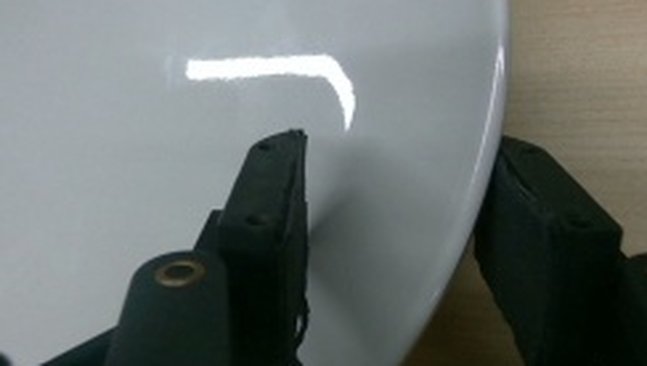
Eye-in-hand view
**Question:** So how far away from us is the surface at (603, 64) in this picture?
**Answer:** 136 millimeters.

**Question:** Depth-wise, which is further back, the surface at (369, 210) or the surface at (271, 205)?
**Answer:** The surface at (369, 210).

**Question:** Report the depth value at the surface at (322, 348).
**Answer:** 91 millimeters.

**Question:** Which is further into the scene, the surface at (213, 255) or the surface at (88, 165)?
**Answer:** The surface at (88, 165).

**Question:** How far away from the viewer does the surface at (176, 168) sit?
**Answer:** 129 millimeters.

